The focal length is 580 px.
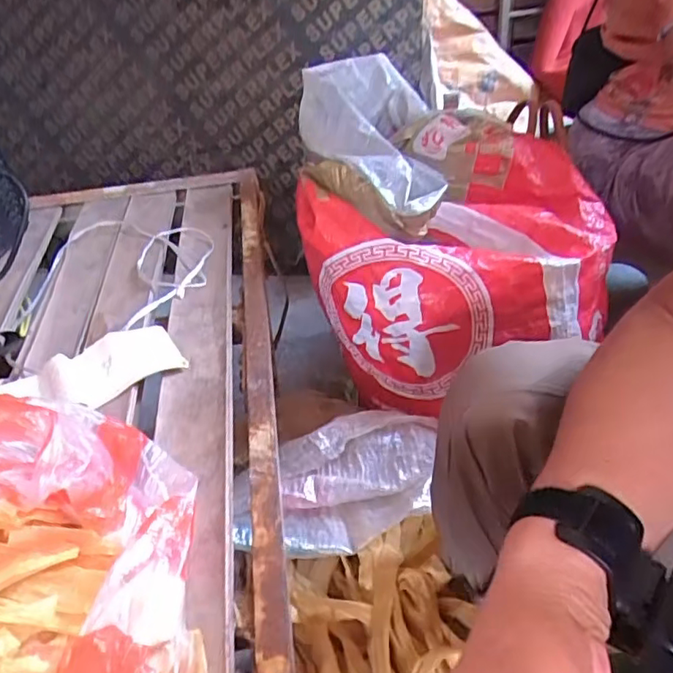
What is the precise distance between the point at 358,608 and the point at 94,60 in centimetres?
115.6

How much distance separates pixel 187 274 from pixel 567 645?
0.496 meters

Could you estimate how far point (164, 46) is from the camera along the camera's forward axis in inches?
46.08

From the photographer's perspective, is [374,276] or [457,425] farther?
[374,276]

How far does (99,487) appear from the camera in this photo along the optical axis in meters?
0.340

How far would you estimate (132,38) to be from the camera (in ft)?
3.846

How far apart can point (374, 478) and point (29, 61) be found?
111.9 centimetres

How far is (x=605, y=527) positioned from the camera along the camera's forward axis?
0.266 metres

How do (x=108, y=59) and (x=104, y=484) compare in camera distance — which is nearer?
(x=104, y=484)

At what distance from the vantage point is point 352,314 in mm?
655

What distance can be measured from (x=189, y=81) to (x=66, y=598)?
43.98 inches

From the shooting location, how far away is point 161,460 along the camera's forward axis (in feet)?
1.297

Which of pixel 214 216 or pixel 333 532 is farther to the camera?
pixel 214 216

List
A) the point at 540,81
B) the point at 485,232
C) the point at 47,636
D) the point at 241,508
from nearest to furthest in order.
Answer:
the point at 47,636, the point at 241,508, the point at 485,232, the point at 540,81

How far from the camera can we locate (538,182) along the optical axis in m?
0.708

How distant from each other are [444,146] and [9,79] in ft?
3.228

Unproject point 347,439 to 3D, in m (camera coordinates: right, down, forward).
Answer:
(0.012, 0.111, 0.633)

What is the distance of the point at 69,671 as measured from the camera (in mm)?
276

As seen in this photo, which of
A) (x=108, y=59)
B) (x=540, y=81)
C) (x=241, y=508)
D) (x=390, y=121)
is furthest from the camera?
(x=540, y=81)

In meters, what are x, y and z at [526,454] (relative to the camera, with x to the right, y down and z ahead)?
(0.124, 0.077, 0.381)

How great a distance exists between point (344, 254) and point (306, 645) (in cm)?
35.9

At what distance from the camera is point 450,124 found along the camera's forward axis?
28.46 inches

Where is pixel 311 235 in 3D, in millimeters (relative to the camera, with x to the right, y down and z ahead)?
(-25, -103, 595)
